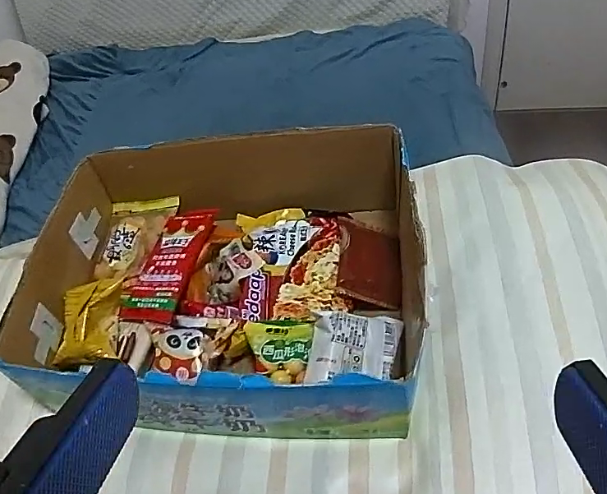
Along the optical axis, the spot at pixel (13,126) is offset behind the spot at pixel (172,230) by 793 mm.
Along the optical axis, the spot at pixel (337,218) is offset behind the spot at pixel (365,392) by 218 mm.
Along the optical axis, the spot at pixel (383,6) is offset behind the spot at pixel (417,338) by 1310 mm.
